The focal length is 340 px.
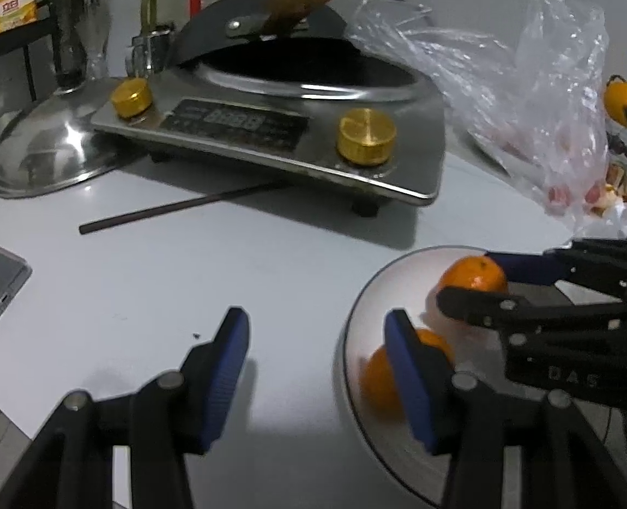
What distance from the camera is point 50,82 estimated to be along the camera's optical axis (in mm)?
624

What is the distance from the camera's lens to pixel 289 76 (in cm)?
28.1

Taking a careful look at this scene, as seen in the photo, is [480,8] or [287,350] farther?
[480,8]

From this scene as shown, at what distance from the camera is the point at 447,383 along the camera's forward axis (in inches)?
3.04

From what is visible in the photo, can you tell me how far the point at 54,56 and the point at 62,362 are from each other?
0.856 meters

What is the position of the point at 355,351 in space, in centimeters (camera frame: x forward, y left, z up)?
(15.8, -2.1, -4.7)

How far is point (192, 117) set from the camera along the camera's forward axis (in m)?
0.250

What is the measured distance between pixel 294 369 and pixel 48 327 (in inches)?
6.61

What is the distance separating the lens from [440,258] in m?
0.213

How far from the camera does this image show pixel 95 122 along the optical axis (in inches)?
10.29

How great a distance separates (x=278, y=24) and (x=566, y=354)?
281 millimetres

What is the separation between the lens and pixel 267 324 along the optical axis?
199mm

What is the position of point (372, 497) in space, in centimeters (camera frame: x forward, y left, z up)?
(12.8, -2.8, -11.7)

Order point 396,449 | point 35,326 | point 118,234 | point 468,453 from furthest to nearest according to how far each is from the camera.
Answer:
point 118,234 > point 35,326 > point 396,449 > point 468,453

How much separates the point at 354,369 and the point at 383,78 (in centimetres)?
29.0

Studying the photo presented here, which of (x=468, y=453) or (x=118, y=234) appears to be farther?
(x=118, y=234)

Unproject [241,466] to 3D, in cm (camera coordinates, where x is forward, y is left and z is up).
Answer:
(13.5, 3.4, -10.3)

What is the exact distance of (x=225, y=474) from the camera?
0.430 ft

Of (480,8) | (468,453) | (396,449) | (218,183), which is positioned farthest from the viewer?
(480,8)

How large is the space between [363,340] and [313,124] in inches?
6.44

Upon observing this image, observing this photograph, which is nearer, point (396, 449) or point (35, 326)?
point (396, 449)

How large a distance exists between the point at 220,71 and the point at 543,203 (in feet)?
1.313

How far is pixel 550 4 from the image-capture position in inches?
10.45
